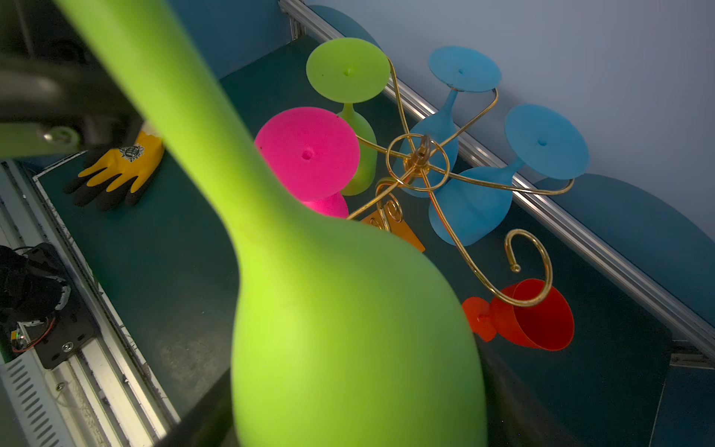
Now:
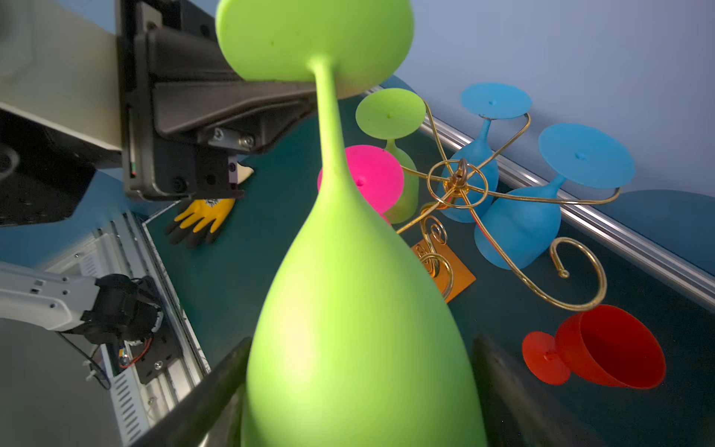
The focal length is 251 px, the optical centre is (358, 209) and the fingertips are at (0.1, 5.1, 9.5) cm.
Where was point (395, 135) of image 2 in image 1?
[354, 99]
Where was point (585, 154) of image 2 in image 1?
[547, 141]
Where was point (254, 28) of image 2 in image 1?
out of view
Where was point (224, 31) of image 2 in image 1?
out of view
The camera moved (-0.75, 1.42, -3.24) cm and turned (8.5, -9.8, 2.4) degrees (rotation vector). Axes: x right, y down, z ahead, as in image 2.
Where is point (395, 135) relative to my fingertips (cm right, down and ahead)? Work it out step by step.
Same point in image 1: (354, 99)
Lens distortion: small
With the camera's turn undone = (354, 99) rotated by (-8.5, 9.8, -2.4) degrees = (393, 140)
Disparity in y = 140 − 135 = 5 px, too small to triangulate
Estimated depth ≈ 26.3 cm
Right of the camera ≈ 3.9 cm
Down from the camera ≈ -7.2 cm
From the fingertips = (right, down, depth) − fingertips = (3.9, -7.2, 26.3) − (0.1, 5.1, 9.5) = (3.8, -12.3, 16.8) cm
Between the fingers? no
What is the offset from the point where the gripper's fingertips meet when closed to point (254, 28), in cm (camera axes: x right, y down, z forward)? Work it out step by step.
Same point in image 1: out of view, so can't triangulate
Estimated depth ≈ 9.7 cm
Right of the camera ≈ -4.0 cm
Down from the camera ≈ -6.5 cm
From the fingertips = (right, down, depth) − fingertips = (-4.0, -6.5, 9.7) − (0.1, 5.1, 9.5) = (-4.1, -11.6, 0.2) cm
Between the fingers? no
